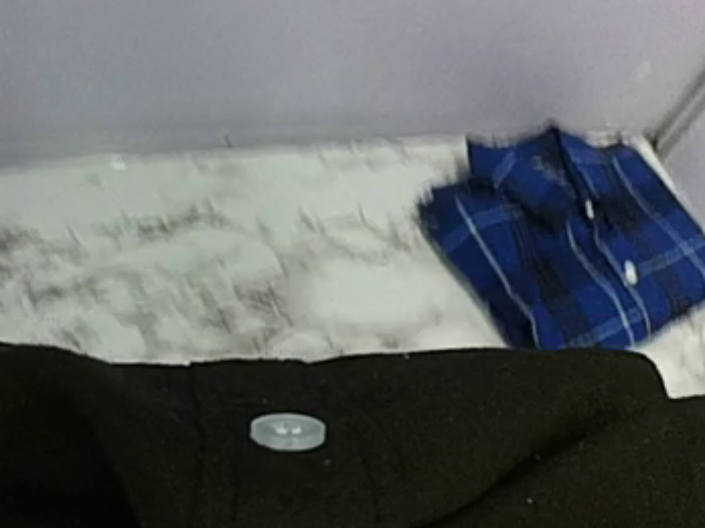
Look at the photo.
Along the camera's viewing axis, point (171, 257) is 49 cm out.
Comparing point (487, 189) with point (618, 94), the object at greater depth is point (618, 94).
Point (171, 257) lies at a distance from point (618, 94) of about 52 cm.
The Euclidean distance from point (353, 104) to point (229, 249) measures 18 cm.
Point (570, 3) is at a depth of 56 cm.
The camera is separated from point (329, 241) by 54 cm.
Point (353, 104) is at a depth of 59 cm.
